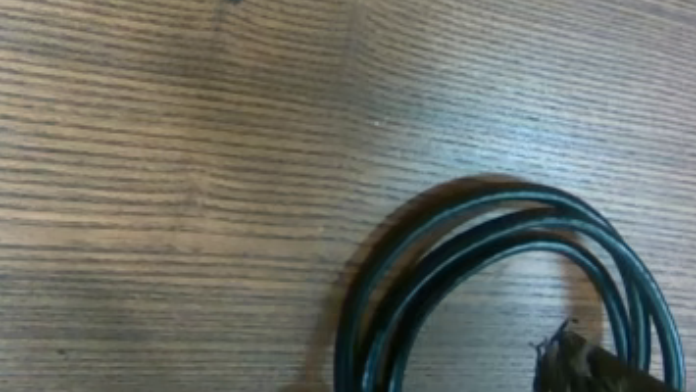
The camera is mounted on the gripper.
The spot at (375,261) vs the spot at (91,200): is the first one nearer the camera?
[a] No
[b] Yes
[a] No

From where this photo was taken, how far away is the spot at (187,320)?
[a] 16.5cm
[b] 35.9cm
[a] 16.5cm

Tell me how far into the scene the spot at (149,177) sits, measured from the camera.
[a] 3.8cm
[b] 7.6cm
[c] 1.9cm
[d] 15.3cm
[d] 15.3cm

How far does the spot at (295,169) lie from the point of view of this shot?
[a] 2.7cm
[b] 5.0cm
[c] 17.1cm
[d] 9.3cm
[c] 17.1cm

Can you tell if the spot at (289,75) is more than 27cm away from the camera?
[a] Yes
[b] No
[b] No

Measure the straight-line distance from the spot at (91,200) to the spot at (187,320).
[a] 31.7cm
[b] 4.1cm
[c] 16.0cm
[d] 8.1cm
[b] 4.1cm

